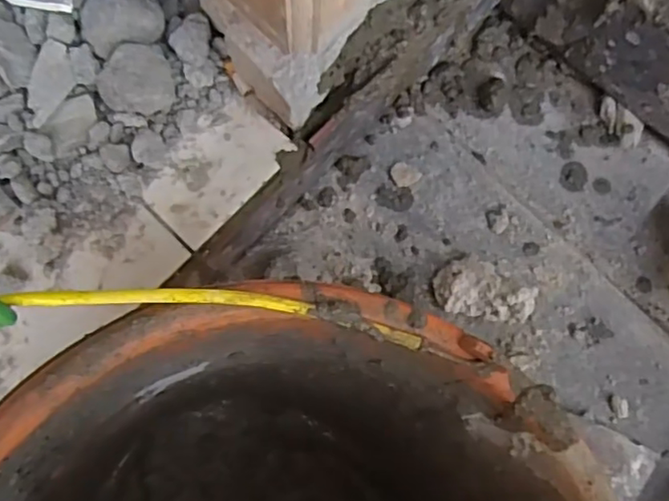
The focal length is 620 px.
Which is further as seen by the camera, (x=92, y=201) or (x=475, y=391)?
(x=92, y=201)

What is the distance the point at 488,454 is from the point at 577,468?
0.139 feet

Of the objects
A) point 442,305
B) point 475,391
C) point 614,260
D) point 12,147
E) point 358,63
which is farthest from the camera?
point 614,260

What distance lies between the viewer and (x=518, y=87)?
1.694ft

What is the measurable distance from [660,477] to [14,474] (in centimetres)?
41.8

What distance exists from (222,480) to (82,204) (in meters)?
0.194

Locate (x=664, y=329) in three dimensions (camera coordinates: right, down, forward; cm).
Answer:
(23.9, 6.1, 48.3)

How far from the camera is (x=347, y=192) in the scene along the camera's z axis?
1.532 ft

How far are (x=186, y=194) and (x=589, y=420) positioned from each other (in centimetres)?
31.6

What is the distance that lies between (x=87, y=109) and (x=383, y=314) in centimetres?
23.9

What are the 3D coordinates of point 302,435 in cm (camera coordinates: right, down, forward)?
(-2.2, 12.2, 39.7)

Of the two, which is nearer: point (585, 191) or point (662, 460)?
point (662, 460)

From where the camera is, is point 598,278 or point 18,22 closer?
point 18,22

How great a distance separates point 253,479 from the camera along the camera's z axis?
38.6cm

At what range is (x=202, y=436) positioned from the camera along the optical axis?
1.231 feet

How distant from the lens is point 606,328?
0.464 meters

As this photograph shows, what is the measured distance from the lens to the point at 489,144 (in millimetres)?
504

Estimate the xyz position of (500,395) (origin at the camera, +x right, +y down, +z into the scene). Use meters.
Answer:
(0.068, 0.061, 0.262)

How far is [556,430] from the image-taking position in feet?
0.851

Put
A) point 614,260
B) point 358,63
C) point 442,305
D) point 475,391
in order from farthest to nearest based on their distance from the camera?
point 614,260 > point 442,305 > point 358,63 > point 475,391

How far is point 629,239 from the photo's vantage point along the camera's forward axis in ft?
1.632

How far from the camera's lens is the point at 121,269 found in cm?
36.7

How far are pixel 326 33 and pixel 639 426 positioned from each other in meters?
0.347
